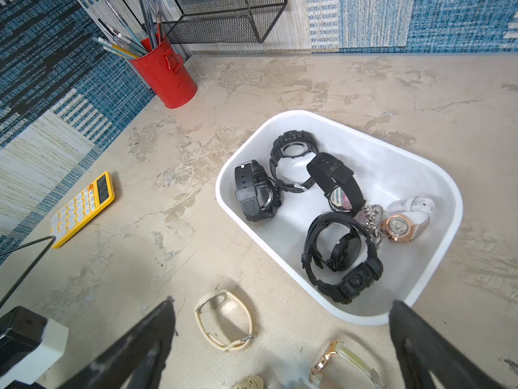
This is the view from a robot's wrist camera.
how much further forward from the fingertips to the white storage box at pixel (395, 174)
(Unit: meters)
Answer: About 0.175 m.
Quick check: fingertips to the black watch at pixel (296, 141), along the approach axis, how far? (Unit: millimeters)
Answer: About 242 mm.
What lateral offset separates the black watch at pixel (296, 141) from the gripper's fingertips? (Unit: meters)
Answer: Right by 0.016 m.
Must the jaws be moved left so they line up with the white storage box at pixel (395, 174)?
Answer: No.
